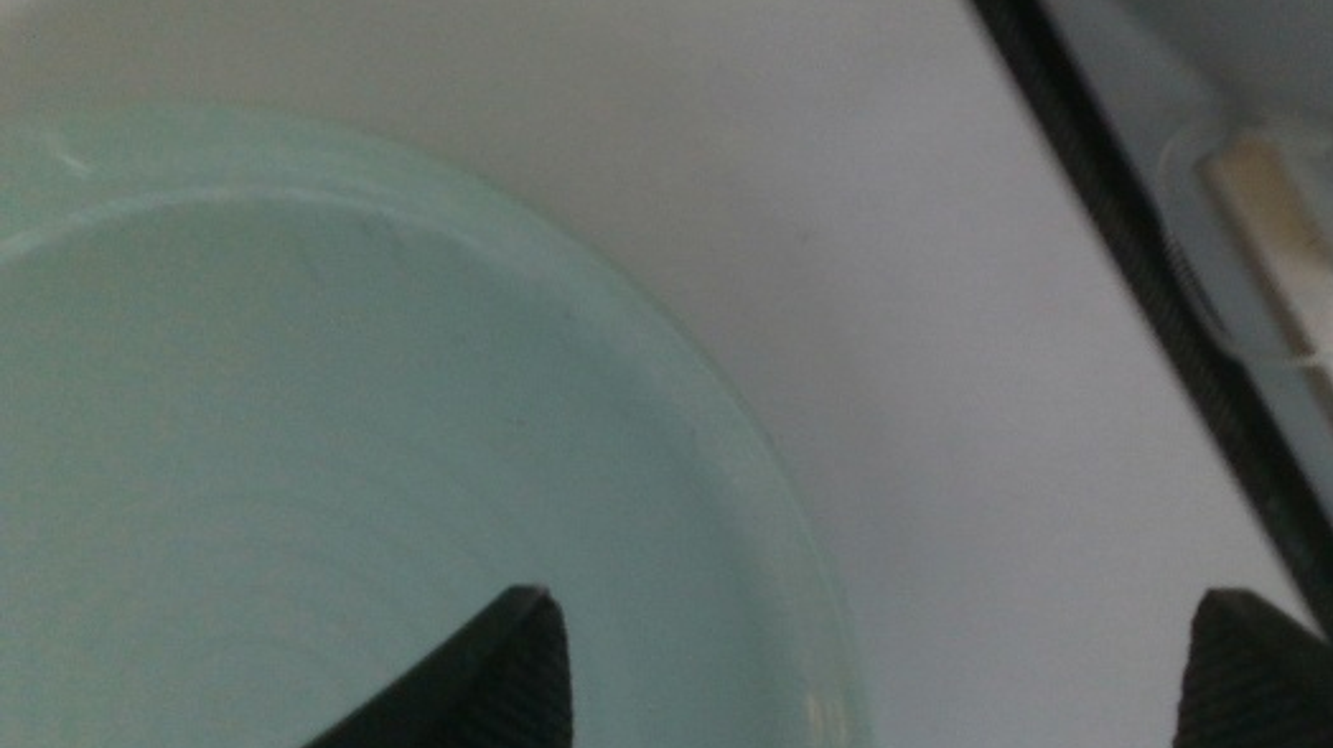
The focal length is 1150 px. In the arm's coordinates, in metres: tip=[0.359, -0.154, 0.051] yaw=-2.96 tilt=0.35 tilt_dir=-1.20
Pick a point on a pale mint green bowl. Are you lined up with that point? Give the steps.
Pale mint green bowl: at (365, 415)
Spot straight below the gripper: (875, 591)
Offset right in the picture: about -0.074 m
Offset up in the picture: about 0.025 m
Picture right, in the arm's axes = (cos(yaw), sin(yaw)) = (cos(-2.96), sin(-2.96)) = (-0.984, -0.181)
Picture up, in the arm's axes = (-sin(yaw), cos(yaw)) = (0.181, -0.984)
Move = offset right * picture right + offset up * picture up = -0.074 * (-0.984, -0.181) + 0.025 * (0.181, -0.984) = (0.077, -0.011) m
Goal = tip + move = (0.359, -0.154) + (0.077, -0.011) = (0.436, -0.165) m
Length of the move = sqrt(0.077^2 + (-0.011)^2) = 0.078 m
Lined up (within 0.02 m)? 0.078 >= 0.02, so no
